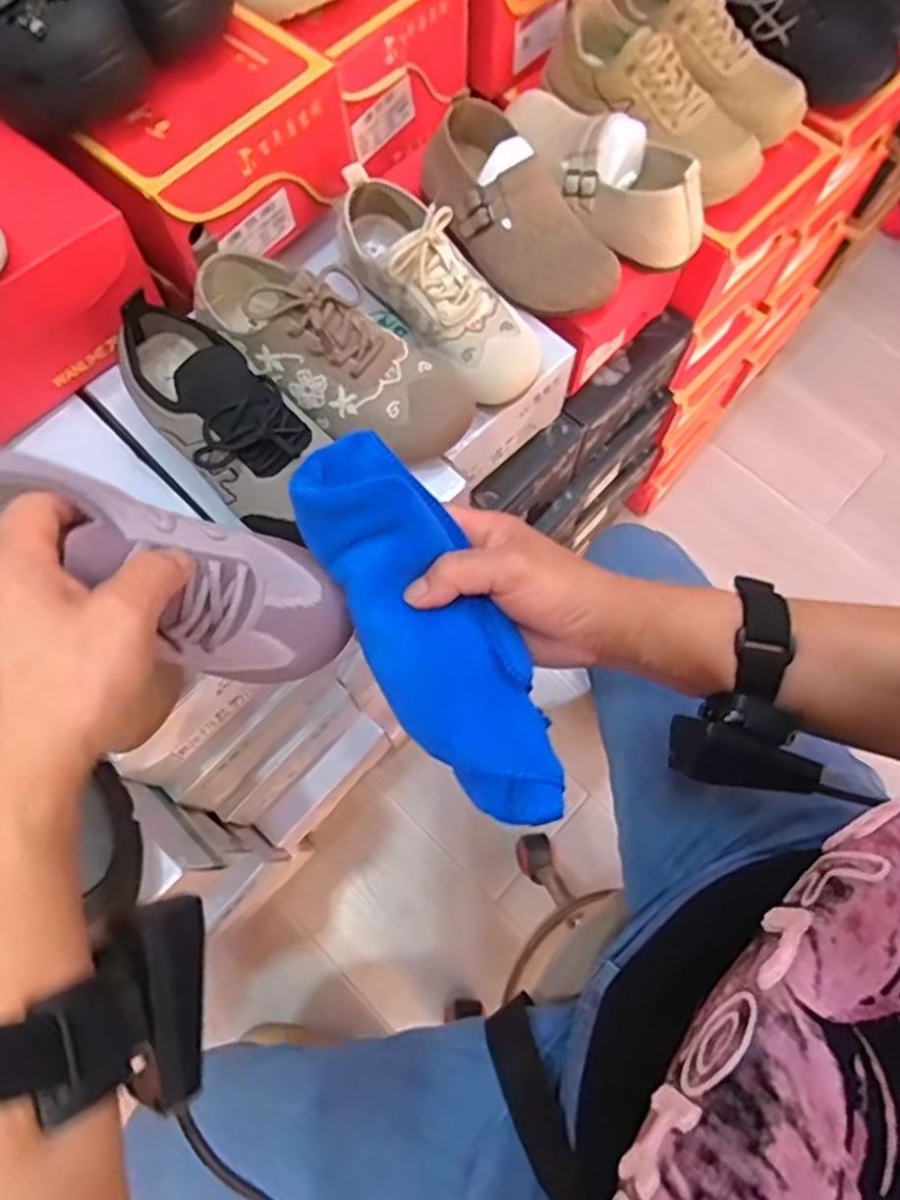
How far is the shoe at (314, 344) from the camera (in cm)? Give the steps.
Edges: (189, 240), (471, 424)
Physical size across the line of sight ≈ 24.5 cm
Apparent size = √((471 - 189)² + (424 - 240)²) = 337 px
Focal length ≈ 690 px
Distance from the camera = focal length · physical size / apparent size = 690 · 24.5 / 337 = 50.2 cm
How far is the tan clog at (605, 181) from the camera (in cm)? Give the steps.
Edges: (508, 105), (701, 243)
Physical size across the line of sight ≈ 21.7 cm
Apparent size = √((701 - 508)² + (243 - 105)²) = 237 px
Distance from the camera = focal length · physical size / apparent size = 690 · 21.7 / 237 = 63.2 cm
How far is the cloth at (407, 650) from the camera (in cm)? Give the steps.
Edges: (337, 441), (535, 826)
Physical size across the line of sight ≈ 22.4 cm
Apparent size = √((535 - 337)² + (826 - 441)²) = 433 px
Distance from the camera = focal length · physical size / apparent size = 690 · 22.4 / 433 = 35.7 cm
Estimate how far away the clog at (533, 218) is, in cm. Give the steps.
Edges: (450, 107), (604, 304)
Physical size across the line of sight ≈ 22.1 cm
Apparent size = √((604 - 450)² + (304 - 107)²) = 250 px
Distance from the camera = focal length · physical size / apparent size = 690 · 22.1 / 250 = 61.0 cm
